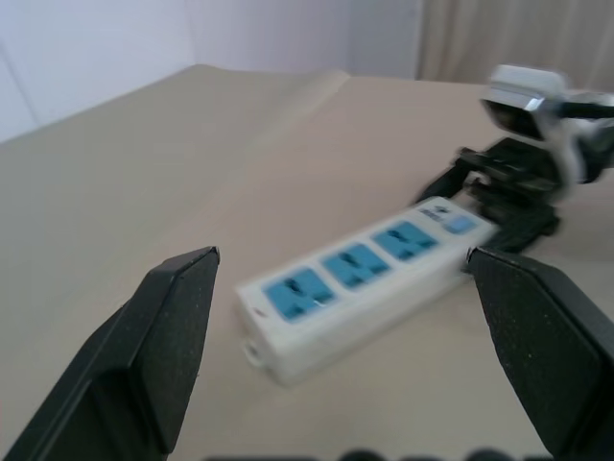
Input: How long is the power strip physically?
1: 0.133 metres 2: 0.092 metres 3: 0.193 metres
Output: 3
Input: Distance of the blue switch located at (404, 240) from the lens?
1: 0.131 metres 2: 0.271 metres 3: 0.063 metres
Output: 2
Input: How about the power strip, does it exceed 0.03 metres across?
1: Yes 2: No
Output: 1
